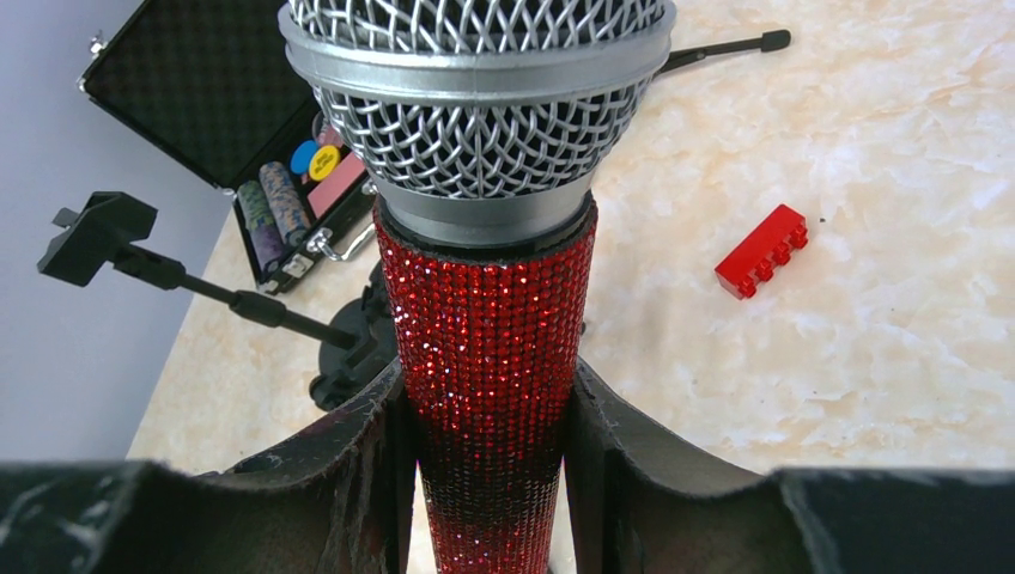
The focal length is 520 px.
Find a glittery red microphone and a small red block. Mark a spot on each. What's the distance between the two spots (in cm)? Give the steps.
Glittery red microphone: pixel (480, 92), depth ≈ 5.7 cm
Small red block: pixel (745, 269), depth ≈ 34.8 cm
Difference across the image ≈ 16.3 cm
Depth difference = 34.8 - 5.7 = 29.1 cm
Straight-line distance = sqrt(difference across the image^2 + depth difference^2) = sqrt(16.3^2 + 29.1^2) = 33.4 cm
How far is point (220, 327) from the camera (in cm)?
70.0
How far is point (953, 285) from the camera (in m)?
0.312
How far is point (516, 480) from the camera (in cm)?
11.1
